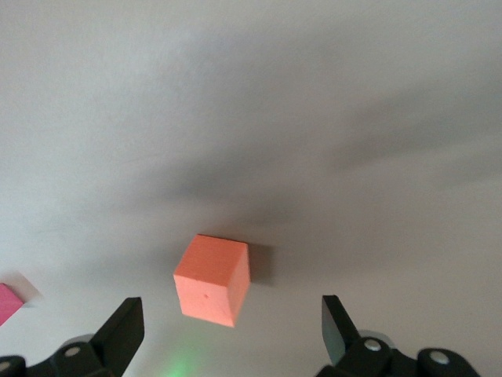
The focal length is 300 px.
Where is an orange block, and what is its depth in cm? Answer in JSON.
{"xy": [213, 280], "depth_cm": 29.1}
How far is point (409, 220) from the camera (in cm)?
25.8
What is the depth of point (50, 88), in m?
0.301
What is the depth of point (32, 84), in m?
0.306
